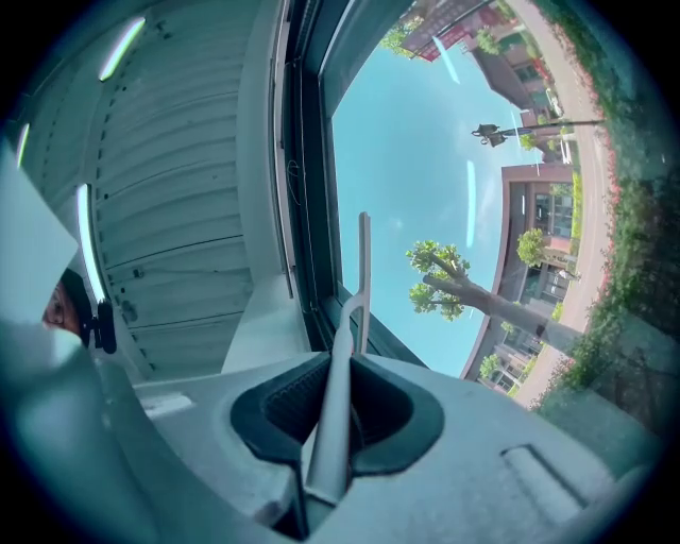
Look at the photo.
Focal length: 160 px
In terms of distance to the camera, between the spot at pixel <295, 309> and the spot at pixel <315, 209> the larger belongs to the spot at pixel <295, 309>.
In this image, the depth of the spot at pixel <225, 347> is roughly 1379 mm.
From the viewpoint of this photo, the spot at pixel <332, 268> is 480 mm away.
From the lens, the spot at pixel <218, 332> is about 1320 mm away.
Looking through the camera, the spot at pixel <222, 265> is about 1206 mm away.
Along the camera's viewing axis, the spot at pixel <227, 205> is 1101 mm out.
